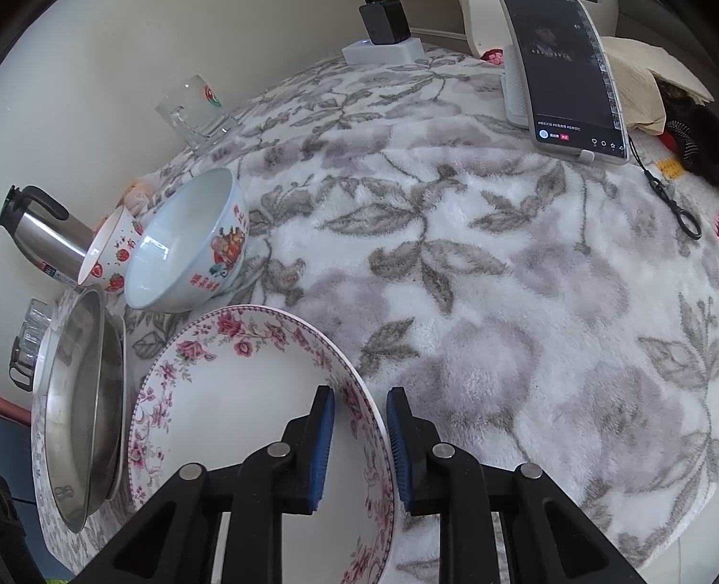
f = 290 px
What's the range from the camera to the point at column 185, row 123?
The point at column 185, row 123 sits 0.300m from the camera.
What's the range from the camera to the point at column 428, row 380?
The point at column 428, row 380 sits 0.121m from the camera.
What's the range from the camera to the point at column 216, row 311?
The point at column 216, row 311 sits 0.149m from the camera.
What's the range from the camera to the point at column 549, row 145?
The point at column 549, row 145 sits 0.145m from the camera.
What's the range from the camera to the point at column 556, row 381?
The point at column 556, row 381 sits 0.100m from the camera.
